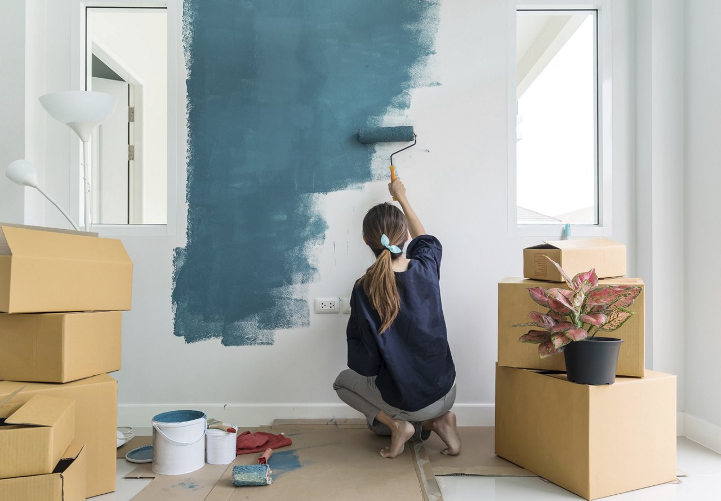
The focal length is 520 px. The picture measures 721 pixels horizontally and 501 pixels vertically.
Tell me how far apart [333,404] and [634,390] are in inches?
54.8

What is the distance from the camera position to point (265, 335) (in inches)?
103

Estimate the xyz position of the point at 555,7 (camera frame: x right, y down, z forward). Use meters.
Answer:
(1.01, -1.26, 2.67)

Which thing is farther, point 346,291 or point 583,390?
point 346,291

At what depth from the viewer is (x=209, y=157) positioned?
2617 millimetres

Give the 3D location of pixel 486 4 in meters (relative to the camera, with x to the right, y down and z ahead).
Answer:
(0.64, -1.25, 2.62)

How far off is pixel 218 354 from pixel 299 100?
4.44ft

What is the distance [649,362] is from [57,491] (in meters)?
2.47

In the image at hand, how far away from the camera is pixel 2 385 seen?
1703mm

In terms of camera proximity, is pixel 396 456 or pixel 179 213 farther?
pixel 179 213

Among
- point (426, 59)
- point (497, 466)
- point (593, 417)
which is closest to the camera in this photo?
point (593, 417)

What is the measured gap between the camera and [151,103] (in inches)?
130

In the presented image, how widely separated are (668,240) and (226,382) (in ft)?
7.48

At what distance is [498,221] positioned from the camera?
2615mm

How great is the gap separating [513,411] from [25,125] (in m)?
2.58

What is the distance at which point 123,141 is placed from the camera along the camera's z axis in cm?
313

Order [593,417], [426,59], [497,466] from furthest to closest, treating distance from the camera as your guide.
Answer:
[426,59] → [497,466] → [593,417]

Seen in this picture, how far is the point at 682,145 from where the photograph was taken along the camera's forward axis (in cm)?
249

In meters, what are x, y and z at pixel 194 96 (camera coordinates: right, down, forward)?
(-0.84, -0.78, 2.62)

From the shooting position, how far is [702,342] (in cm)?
234

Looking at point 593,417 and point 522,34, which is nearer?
point 593,417

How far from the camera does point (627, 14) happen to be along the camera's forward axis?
263 cm

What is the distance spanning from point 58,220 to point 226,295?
93cm
